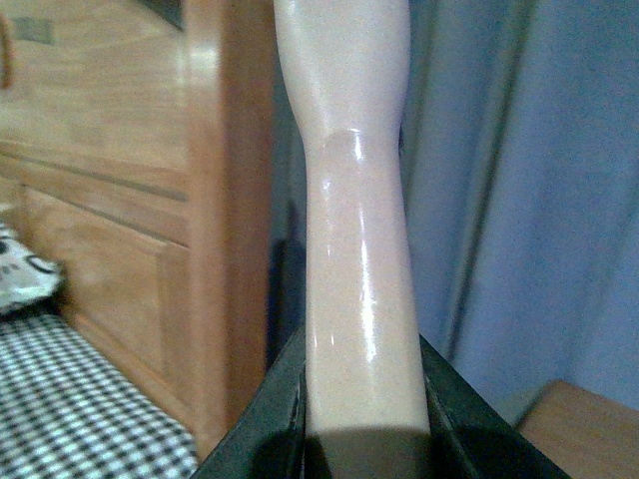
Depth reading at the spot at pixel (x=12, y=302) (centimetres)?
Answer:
~64.1 cm
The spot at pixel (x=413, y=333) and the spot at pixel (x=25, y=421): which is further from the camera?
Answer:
The spot at pixel (x=25, y=421)
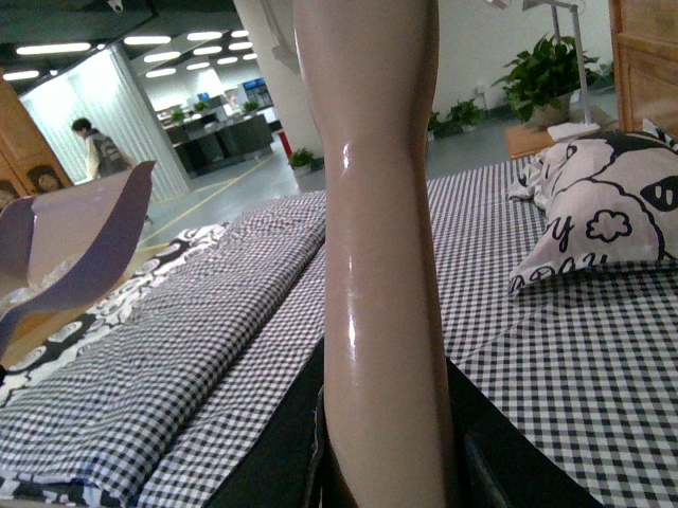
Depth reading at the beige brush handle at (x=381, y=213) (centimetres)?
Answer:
~8.5 cm
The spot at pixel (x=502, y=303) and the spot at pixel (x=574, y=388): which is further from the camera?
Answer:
The spot at pixel (x=502, y=303)
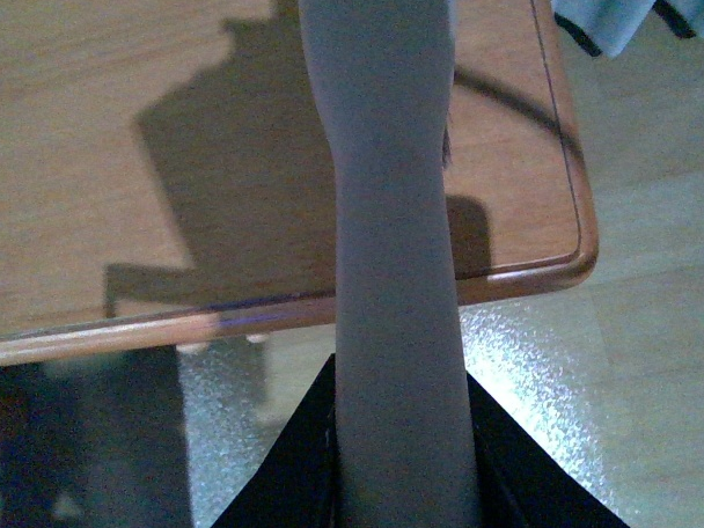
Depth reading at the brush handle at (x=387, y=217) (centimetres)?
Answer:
~8.6 cm
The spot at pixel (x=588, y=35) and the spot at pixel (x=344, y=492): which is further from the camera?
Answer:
The spot at pixel (x=588, y=35)
